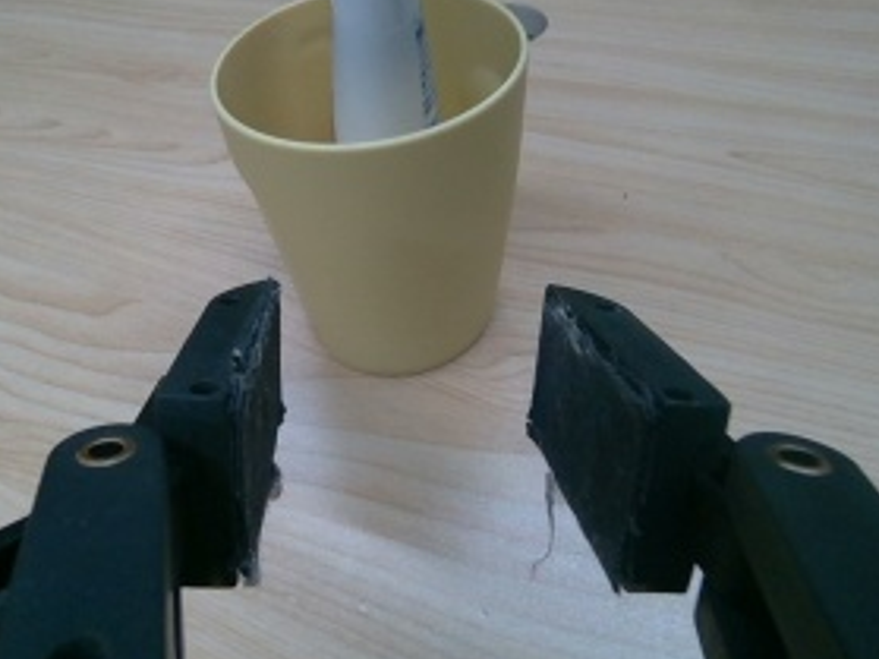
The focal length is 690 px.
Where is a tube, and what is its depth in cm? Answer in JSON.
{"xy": [376, 33], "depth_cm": 16.7}
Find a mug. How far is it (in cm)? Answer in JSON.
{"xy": [382, 174], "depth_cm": 16.2}
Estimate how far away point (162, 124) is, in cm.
36.5
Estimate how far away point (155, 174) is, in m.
0.34
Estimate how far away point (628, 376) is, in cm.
7.9
